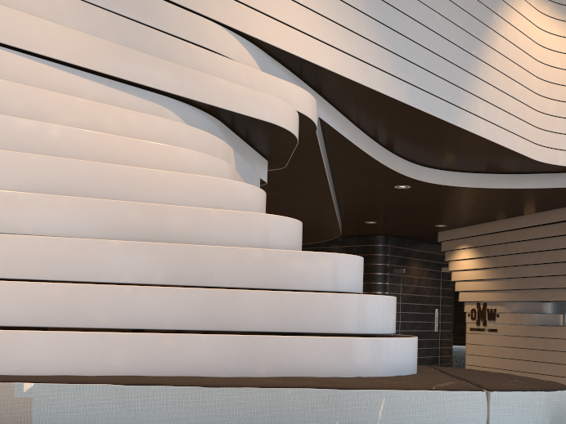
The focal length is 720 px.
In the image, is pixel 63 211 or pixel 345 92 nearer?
pixel 63 211

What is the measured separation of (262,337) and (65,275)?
0.80m

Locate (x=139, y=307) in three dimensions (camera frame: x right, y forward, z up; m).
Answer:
(-0.56, 2.80, -0.37)

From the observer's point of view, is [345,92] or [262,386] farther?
[345,92]

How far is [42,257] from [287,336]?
0.99 meters

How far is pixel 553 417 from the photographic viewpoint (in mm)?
2579

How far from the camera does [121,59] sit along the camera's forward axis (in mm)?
3827

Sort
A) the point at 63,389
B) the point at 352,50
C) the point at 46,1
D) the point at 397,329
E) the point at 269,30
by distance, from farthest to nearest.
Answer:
1. the point at 397,329
2. the point at 352,50
3. the point at 269,30
4. the point at 46,1
5. the point at 63,389

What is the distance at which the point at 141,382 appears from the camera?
243 centimetres

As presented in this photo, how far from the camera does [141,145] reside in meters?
3.53

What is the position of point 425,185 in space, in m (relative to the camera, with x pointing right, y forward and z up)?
(1.68, 8.55, 0.30)

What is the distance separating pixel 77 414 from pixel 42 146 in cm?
134

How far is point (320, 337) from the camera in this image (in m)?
2.84

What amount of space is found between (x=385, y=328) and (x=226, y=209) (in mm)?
944

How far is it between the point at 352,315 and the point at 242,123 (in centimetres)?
197

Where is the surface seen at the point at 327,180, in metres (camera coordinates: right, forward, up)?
(0.45, 7.41, 0.32)

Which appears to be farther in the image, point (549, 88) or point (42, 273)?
point (549, 88)

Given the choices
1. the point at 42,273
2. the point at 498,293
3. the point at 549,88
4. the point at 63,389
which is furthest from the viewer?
the point at 498,293

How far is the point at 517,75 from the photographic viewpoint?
7.58 meters

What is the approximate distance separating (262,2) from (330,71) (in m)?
0.77

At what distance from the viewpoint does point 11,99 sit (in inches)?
129

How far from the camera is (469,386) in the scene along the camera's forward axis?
262 cm

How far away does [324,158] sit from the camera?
658cm
